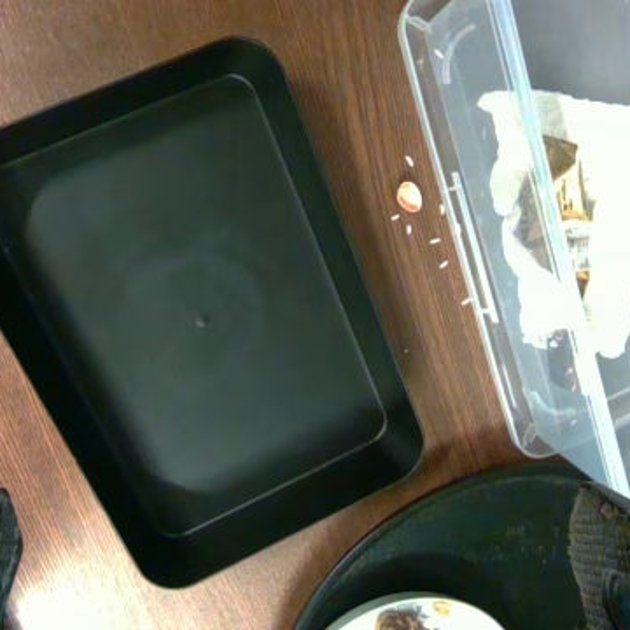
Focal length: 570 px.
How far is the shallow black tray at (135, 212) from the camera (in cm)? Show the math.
True size: about 28.3 cm
Edges: (90, 94), (268, 543)
Apparent size = sqrt((268 - 90)^2 + (543 - 94)^2) = 483 px
Distance = focal length * true size / apparent size = 570 * 28.3 / 483 = 33.4 cm
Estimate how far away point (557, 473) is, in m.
0.413
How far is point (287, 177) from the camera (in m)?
0.344
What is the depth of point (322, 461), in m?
0.382
